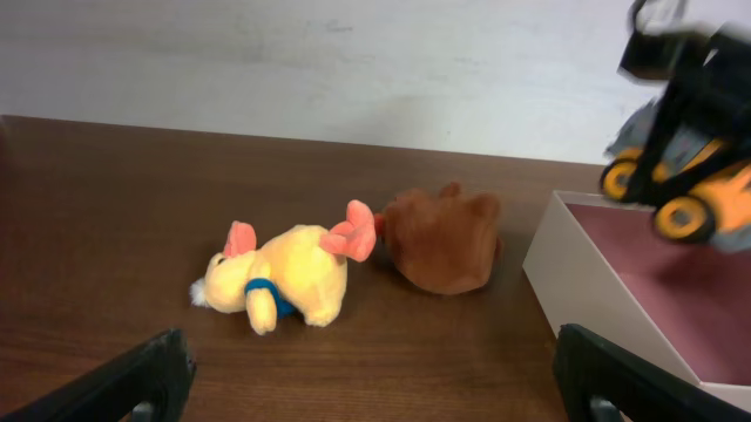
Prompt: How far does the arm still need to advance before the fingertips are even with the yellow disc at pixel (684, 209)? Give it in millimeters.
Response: 153mm

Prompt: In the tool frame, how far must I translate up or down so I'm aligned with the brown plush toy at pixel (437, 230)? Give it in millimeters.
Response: down by 86mm

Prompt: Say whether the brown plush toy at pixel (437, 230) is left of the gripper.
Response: no

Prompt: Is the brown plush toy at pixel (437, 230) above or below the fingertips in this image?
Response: above

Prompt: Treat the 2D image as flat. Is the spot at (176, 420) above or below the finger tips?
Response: below

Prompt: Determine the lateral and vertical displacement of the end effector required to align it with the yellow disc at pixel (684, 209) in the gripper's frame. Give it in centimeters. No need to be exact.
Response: right by 20cm, down by 4cm

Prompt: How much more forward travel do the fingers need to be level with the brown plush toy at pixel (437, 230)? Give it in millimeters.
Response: 217mm

